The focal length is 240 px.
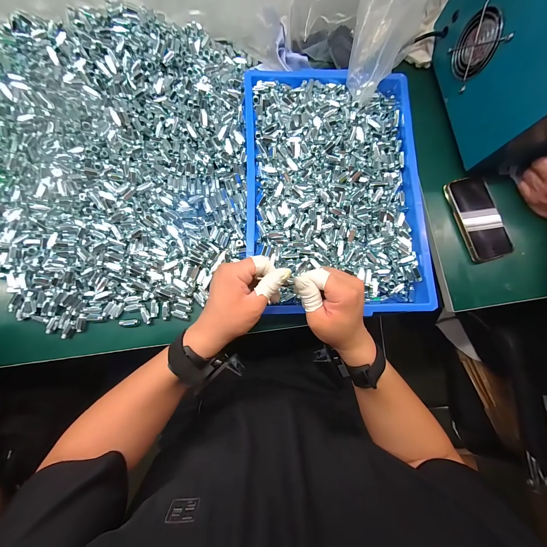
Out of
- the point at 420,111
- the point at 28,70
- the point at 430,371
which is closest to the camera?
the point at 28,70

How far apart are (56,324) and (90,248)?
12.9cm

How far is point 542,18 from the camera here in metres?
0.313

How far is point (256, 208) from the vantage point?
396 millimetres

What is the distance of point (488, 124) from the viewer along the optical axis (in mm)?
397

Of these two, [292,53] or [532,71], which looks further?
[292,53]

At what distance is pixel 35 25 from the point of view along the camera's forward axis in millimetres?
413

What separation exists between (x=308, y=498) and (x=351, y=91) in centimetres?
58.2

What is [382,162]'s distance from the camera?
0.414 metres

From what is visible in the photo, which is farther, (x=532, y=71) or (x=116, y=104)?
(x=116, y=104)

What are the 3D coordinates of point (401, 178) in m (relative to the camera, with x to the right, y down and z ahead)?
(0.225, -0.168, 0.430)

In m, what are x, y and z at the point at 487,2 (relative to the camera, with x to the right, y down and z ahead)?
(0.323, -0.410, 0.369)

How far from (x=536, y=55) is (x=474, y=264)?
295mm

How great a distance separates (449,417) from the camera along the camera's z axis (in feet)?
2.493

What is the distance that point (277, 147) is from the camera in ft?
1.350

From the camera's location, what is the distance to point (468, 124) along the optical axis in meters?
0.431

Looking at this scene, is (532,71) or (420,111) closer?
(532,71)

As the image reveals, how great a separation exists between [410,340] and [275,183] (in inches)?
43.90

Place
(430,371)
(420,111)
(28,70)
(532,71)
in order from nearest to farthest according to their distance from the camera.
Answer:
(532,71)
(28,70)
(420,111)
(430,371)

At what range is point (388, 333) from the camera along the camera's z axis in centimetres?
126.7

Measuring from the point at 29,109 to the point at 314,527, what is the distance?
2.265ft

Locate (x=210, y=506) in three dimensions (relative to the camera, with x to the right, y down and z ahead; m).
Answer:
(-0.050, 0.183, 0.191)

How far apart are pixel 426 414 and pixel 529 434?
390 mm
